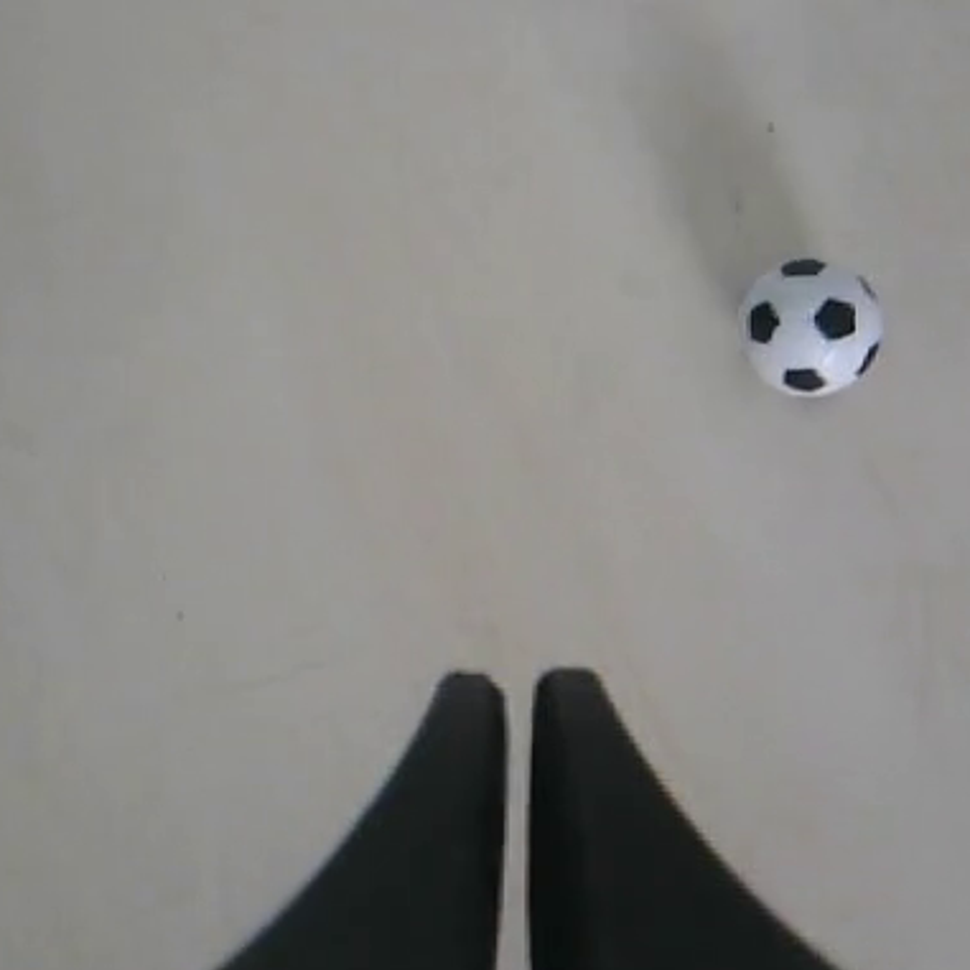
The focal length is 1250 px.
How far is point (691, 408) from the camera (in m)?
0.345
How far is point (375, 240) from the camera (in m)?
0.366
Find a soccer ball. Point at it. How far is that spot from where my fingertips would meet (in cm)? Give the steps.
Where the fingertips would meet: at (522, 761), depth ≈ 12.0 cm
Soccer ball: at (813, 319), depth ≈ 30.7 cm
Forward = object depth - fingertip depth = 30.7 - 12.0 = 18.7 cm
Right of the fingertips ≈ 7.0 cm
Down from the fingertips ≈ -5.9 cm
Total distance = √(forward² + right² + down²) = √(18.7² + 7.0² + (-5.9)²) = 20.8 cm
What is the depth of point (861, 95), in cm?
37.2
